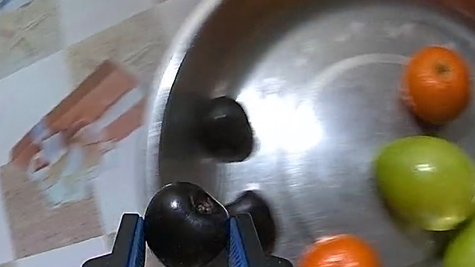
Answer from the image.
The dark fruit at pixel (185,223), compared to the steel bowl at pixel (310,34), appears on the left side in the image.
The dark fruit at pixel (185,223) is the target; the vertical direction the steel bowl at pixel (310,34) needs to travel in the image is down.
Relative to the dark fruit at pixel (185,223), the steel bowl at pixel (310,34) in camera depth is farther.
